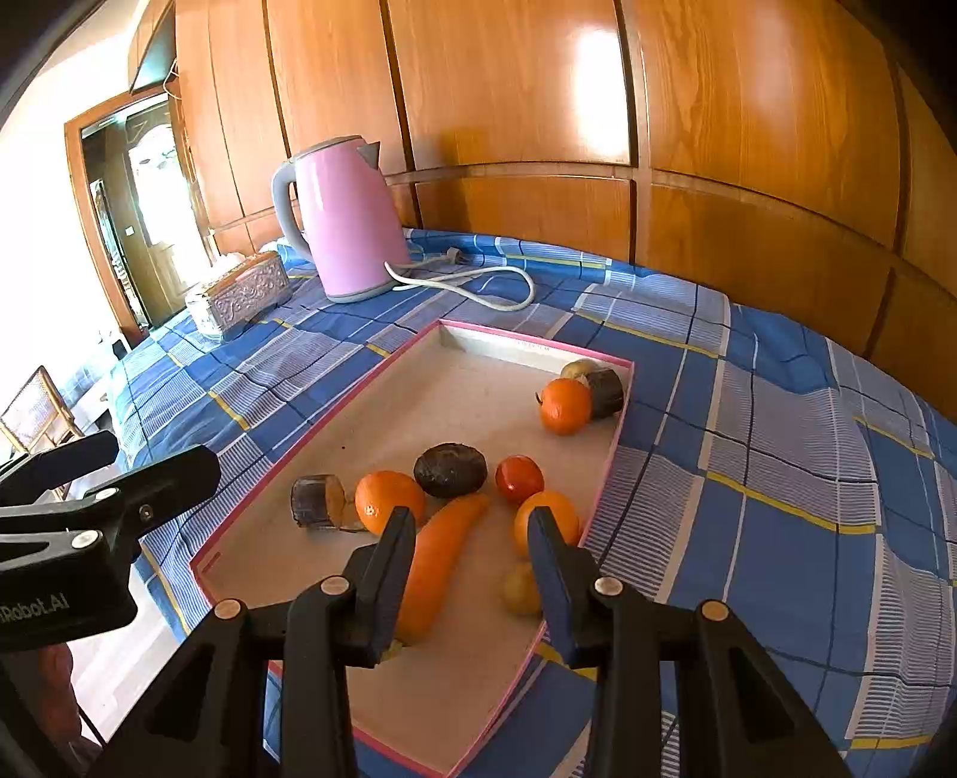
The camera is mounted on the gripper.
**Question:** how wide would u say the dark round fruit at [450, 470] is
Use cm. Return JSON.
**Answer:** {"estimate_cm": 4.3}

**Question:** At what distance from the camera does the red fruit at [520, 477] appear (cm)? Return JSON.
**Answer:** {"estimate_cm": 20.4}

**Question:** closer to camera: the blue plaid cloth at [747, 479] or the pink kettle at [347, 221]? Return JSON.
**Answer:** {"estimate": "blue plaid cloth"}

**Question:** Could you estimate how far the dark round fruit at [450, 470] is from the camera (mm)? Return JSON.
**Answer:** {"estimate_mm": 207}

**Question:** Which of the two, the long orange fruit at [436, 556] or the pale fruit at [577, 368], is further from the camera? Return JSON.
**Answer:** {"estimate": "pale fruit"}

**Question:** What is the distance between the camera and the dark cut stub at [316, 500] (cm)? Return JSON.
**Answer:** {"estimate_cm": 19.6}

